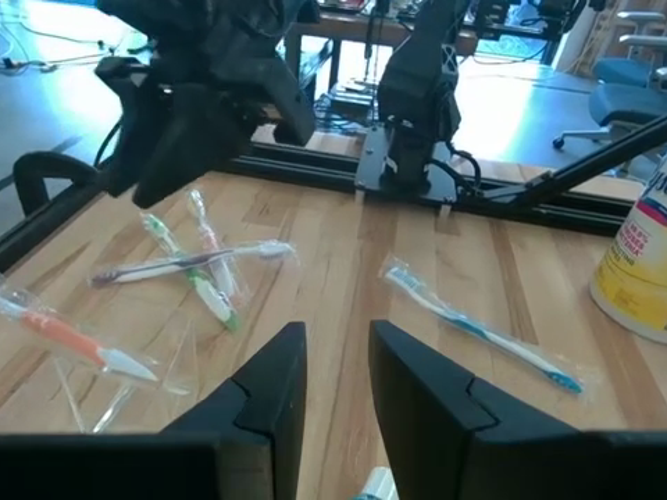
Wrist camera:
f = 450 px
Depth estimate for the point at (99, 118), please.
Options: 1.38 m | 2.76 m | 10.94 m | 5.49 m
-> 2.76 m
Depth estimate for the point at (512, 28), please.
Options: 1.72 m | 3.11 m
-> 1.72 m
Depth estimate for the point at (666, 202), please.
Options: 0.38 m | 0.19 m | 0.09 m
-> 0.38 m
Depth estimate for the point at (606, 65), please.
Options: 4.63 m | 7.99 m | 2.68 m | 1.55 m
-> 2.68 m
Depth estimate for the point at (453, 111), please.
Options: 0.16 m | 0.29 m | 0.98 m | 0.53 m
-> 0.53 m
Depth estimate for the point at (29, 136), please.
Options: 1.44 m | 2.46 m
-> 2.46 m
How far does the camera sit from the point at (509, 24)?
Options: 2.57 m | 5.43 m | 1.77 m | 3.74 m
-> 1.77 m
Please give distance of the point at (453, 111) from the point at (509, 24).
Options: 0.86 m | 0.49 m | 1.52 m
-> 1.52 m
